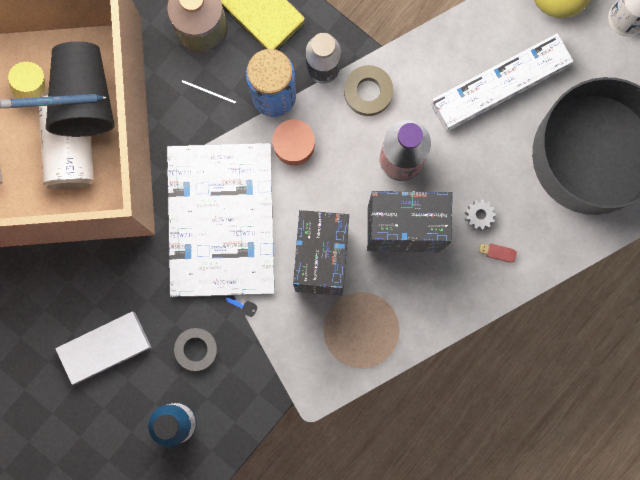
Question: Which has the larger depth value, the gear located at (484, 210) or the point at (280, 457)?
Answer: Farther: the point at (280, 457)

Question: If you measured from the camera, would the pen located at (49, 101) or the point at (630, 456) be closer?
Answer: It's the pen located at (49, 101).

Question: If I drew a straight line from the bottle located at (404, 150) to the box located at (409, 221), how long would it be? Roughly is fine.
Answer: roughly 0.1 metres

Question: The bottle located at (404, 150) is how far from the camera? Roughly is fine.
Answer: Estimated at 1.6 metres.

Question: please estimate depth for the box located at (409, 221)
Roughly is fine.
Answer: That's 1.6 metres.

